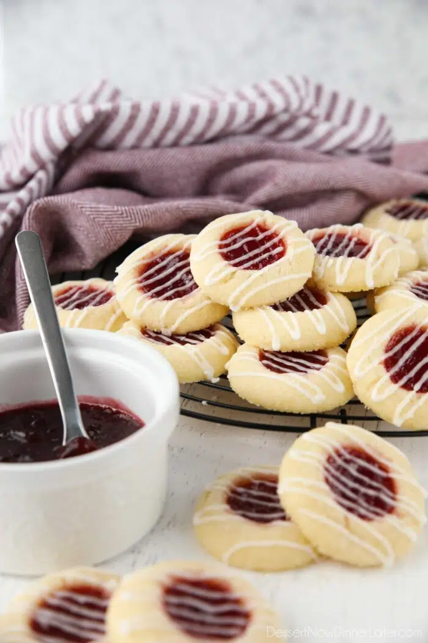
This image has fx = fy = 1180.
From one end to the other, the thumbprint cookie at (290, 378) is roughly 0.053 m.
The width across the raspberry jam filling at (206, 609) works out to 0.031 m.
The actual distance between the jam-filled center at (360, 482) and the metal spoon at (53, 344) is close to 0.134 m.
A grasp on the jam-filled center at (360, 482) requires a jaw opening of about 0.032 m.
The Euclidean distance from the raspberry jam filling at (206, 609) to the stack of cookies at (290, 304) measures 0.175 m.
